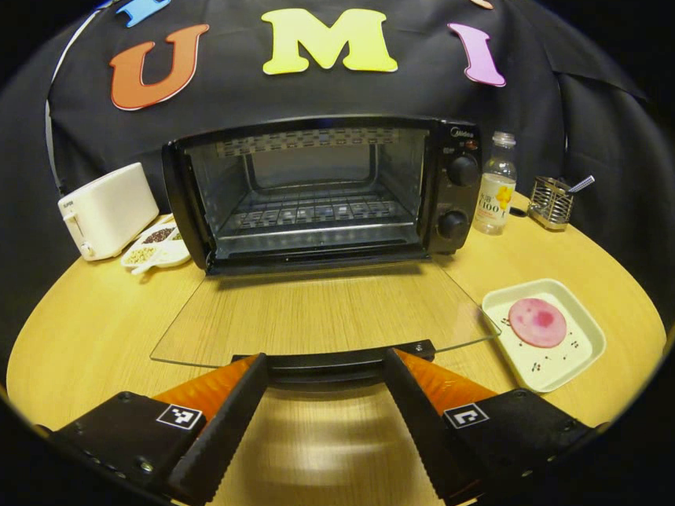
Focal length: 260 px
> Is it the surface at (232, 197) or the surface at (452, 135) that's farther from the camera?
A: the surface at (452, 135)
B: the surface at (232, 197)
B
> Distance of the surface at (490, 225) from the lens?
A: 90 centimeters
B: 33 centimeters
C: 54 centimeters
B
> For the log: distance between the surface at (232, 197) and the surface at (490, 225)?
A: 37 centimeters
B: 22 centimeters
A
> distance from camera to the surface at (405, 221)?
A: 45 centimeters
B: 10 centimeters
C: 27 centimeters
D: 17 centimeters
C
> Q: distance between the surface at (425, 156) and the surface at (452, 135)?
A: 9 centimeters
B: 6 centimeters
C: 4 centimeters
C
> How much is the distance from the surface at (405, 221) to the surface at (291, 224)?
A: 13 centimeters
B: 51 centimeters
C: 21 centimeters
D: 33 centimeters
A
